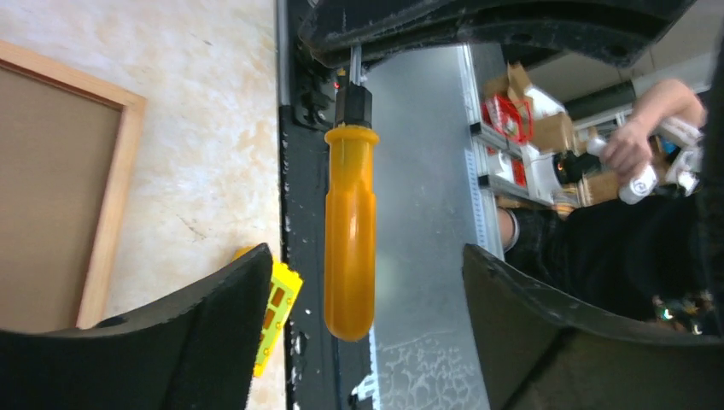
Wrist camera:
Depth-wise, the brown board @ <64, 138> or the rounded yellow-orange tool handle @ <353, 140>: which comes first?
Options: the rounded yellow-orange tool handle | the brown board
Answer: the rounded yellow-orange tool handle
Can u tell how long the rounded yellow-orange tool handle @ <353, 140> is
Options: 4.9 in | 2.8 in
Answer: 2.8 in
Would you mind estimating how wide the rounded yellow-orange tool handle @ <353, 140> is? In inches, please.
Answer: 0.7 in.
